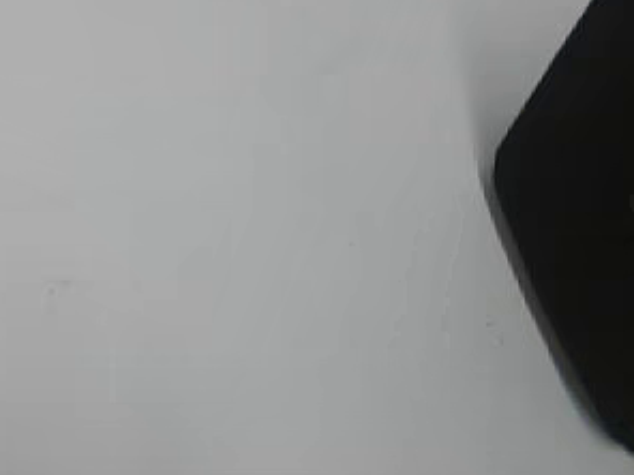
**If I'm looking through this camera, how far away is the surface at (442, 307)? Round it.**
The camera is 40 centimeters from the surface at (442, 307).

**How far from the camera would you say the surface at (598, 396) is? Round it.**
I'd estimate 36 centimeters.

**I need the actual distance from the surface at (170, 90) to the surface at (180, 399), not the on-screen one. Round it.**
Somewhere around 16 centimeters.

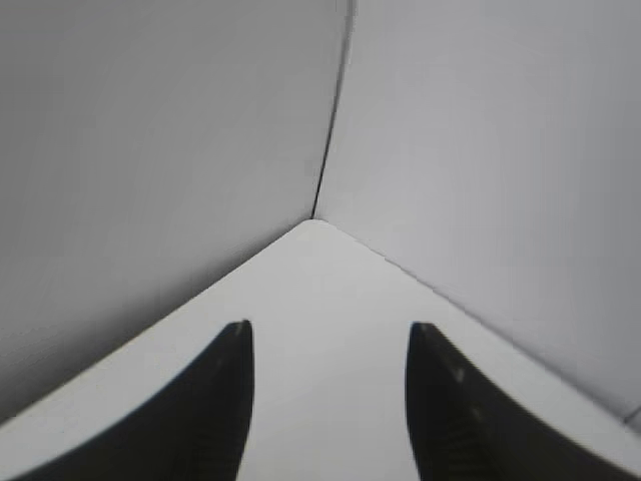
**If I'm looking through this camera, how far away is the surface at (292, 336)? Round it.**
The camera is 44 centimeters from the surface at (292, 336).

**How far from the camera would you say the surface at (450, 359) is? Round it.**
I'd estimate 10 centimeters.

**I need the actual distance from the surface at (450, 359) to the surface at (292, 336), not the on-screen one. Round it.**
Somewhere around 36 centimeters.

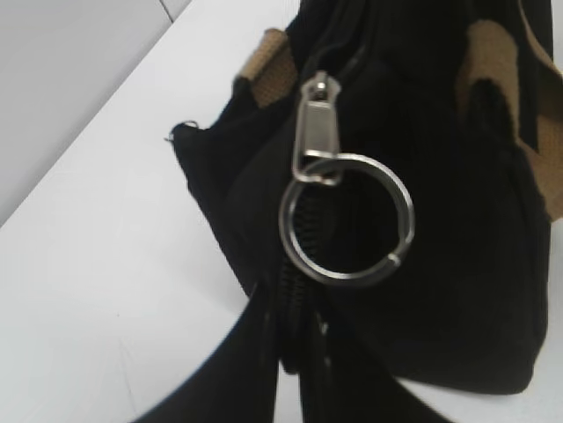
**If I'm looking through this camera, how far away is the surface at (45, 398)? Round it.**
The camera is 28 centimeters from the surface at (45, 398).

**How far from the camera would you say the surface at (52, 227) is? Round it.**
I'd estimate 36 centimeters.

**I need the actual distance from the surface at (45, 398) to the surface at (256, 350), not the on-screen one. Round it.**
Somewhere around 26 centimeters.

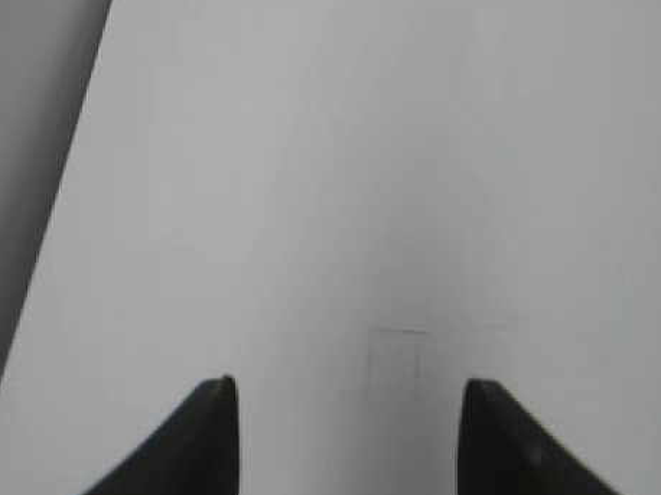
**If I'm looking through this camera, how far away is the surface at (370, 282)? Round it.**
The camera is 34 centimeters from the surface at (370, 282).

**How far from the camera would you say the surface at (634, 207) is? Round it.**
I'd estimate 33 centimeters.

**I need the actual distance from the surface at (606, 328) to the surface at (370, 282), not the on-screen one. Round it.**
Somewhere around 11 centimeters.

